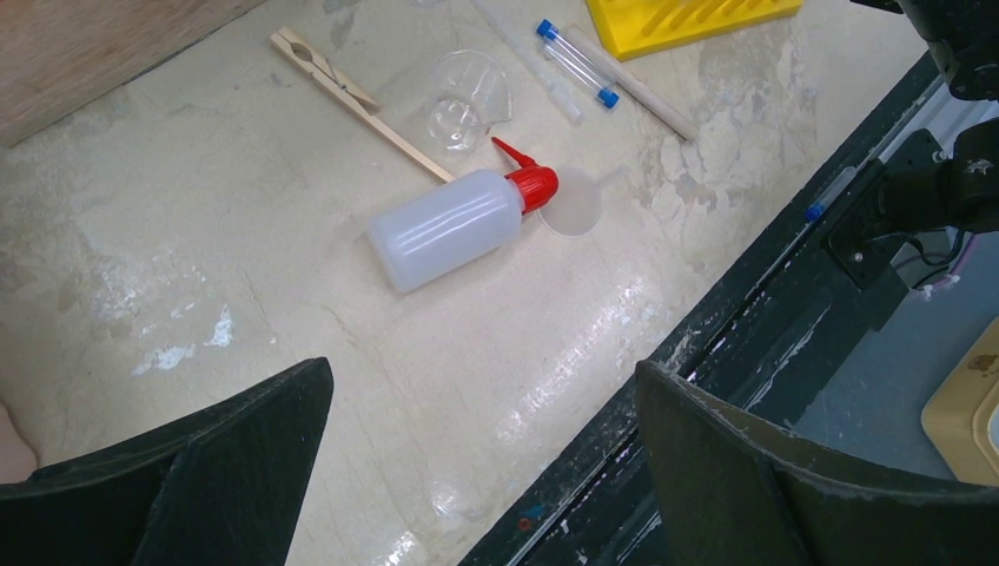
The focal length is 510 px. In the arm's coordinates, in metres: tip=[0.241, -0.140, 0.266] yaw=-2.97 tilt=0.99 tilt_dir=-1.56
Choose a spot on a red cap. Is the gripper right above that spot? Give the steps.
Red cap: at (535, 179)
Where the gripper would land: (413, 356)
Gap right in the picture ≈ 0.085 m
Gap up in the picture ≈ 0.134 m
Picture right, in the arm's axes = (cos(yaw), sin(yaw)) = (cos(-2.97), sin(-2.97)) = (-0.985, -0.171)
Picture up, in the arm's axes = (-sin(yaw), cos(yaw)) = (0.171, -0.985)
Move = gap right * picture right + gap up * picture up = 0.085 * (-0.985, -0.171) + 0.134 * (0.171, -0.985) = (-0.061, -0.147) m
Target = tip + move = (0.241, -0.140) + (-0.061, -0.147) = (0.180, -0.287) m
Distance to move = sqrt((-0.061)^2 + (-0.147)^2) = 0.159 m
Lined up (within 0.02 m)? 0.159 >= 0.02, so no
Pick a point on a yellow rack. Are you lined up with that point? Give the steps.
Yellow rack: at (643, 26)
Where the gripper would land: (413, 356)
Gap right in the picture ≈ 0.194 m
Gap up in the picture ≈ 0.296 m
Picture right, in the arm's axes = (cos(yaw), sin(yaw)) = (cos(-2.97), sin(-2.97)) = (-0.985, -0.171)
Picture up, in the arm's axes = (-sin(yaw), cos(yaw)) = (0.171, -0.985)
Move = gap right * picture right + gap up * picture up = 0.194 * (-0.985, -0.171) + 0.296 * (0.171, -0.985) = (-0.140, -0.325) m
Target = tip + move = (0.241, -0.140) + (-0.140, -0.325) = (0.101, -0.465) m
Distance to move = sqrt((-0.140)^2 + (-0.325)^2) = 0.354 m
Lined up (within 0.02 m)? 0.354 >= 0.02, so no
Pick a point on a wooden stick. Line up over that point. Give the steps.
Wooden stick: at (584, 44)
Where the gripper would land: (413, 356)
Gap right in the picture ≈ 0.140 m
Gap up in the picture ≈ 0.275 m
Picture right, in the arm's axes = (cos(yaw), sin(yaw)) = (cos(-2.97), sin(-2.97)) = (-0.985, -0.171)
Picture up, in the arm's axes = (-sin(yaw), cos(yaw)) = (0.171, -0.985)
Move = gap right * picture right + gap up * picture up = 0.140 * (-0.985, -0.171) + 0.275 * (0.171, -0.985) = (-0.091, -0.295) m
Target = tip + move = (0.241, -0.140) + (-0.091, -0.295) = (0.150, -0.435) m
Distance to move = sqrt((-0.091)^2 + (-0.295)^2) = 0.309 m
Lined up to begin with (within 0.02 m)? 0.309 >= 0.02, so no
